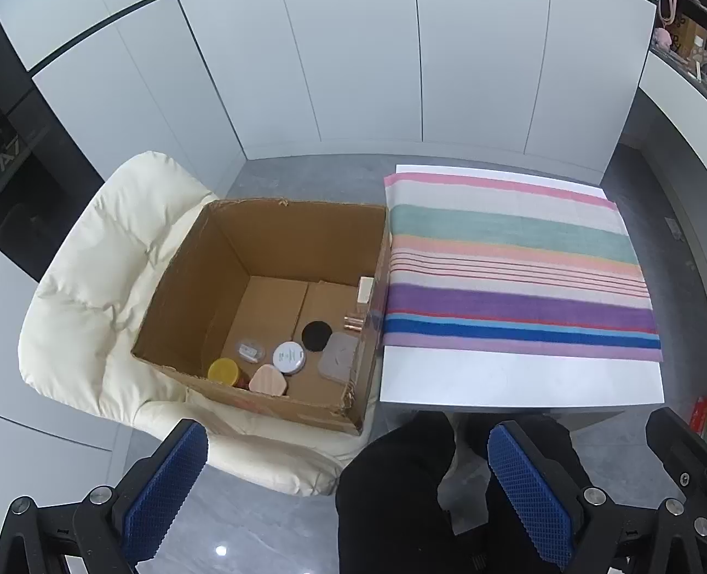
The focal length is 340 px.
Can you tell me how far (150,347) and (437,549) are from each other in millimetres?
457

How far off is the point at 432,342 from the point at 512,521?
29.8 centimetres

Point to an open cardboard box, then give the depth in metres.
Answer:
[196, 281], 0.513 metres

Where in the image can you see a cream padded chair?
[92, 265]

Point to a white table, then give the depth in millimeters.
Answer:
(519, 377), 472 millimeters

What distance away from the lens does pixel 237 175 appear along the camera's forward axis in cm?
158.5

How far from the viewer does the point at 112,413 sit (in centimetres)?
42.0

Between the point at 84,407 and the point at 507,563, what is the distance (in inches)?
25.53

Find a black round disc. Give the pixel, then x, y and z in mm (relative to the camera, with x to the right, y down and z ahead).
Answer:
[316,336], at (-64, 85, 579)

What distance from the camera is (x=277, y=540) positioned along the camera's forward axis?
72.8 centimetres

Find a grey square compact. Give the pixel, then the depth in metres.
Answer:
(339,358), 0.539 metres

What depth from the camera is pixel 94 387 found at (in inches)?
16.03

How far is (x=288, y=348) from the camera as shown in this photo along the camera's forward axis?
22.07 inches

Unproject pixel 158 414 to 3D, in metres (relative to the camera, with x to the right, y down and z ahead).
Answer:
(-0.309, 0.193, 0.439)

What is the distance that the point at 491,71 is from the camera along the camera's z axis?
3.361ft

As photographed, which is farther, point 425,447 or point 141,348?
point 425,447

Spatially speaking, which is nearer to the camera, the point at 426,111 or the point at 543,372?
the point at 543,372

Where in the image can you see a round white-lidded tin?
(289, 356)

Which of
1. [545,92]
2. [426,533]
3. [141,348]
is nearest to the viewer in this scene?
[426,533]

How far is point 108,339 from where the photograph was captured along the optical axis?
1.546 feet

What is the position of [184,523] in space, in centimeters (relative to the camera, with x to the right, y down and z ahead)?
(-53.8, 72.6, 76.4)

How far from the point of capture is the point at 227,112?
1393 mm

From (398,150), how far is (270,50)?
73.5 centimetres
